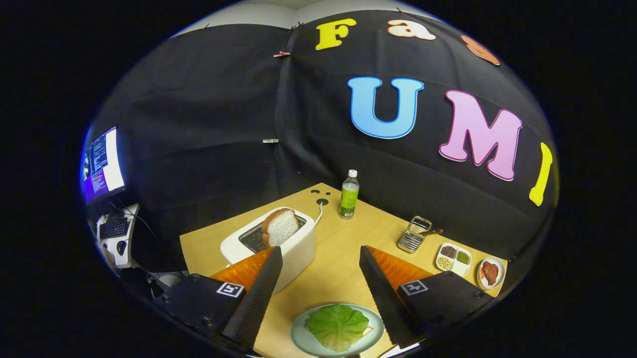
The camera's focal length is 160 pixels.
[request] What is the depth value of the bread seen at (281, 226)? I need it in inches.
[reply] 11.5 in.
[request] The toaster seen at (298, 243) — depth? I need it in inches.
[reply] 11.9 in.
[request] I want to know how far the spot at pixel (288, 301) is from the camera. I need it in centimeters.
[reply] 28.8 cm.
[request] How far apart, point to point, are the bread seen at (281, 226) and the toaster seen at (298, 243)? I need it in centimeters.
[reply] 5.4 cm.
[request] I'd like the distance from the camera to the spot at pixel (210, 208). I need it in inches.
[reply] 30.1 in.
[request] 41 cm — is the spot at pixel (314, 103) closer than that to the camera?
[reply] Nope.
